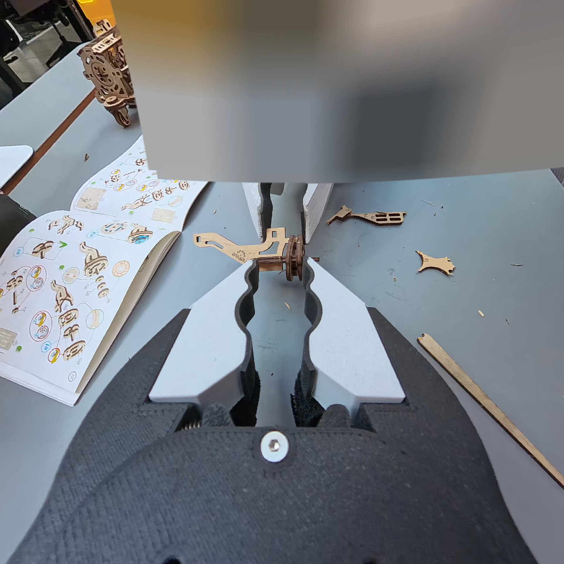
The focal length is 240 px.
| deeper object, the spot at pixel (267, 253) vs the spot at pixel (24, 33) | spot at pixel (24, 33) |
| camera range to the spot at pixel (111, 138) (millimetres) | 326 |
| depth to the spot at pixel (514, 313) (millimetres) | 157 |
| straight-line distance the spot at pixel (111, 138) to the spot at pixel (102, 295) (millimetres) | 270 |
| the spot at pixel (23, 231) distance from the spot at pixel (514, 313) (millimetres) | 408 |
| the spot at pixel (23, 231)/the spot at pixel (544, 287) farther from lens | spot at pixel (23, 231) |
| the spot at pixel (24, 33) → the spot at pixel (267, 253) length (millimetres) | 5368 |
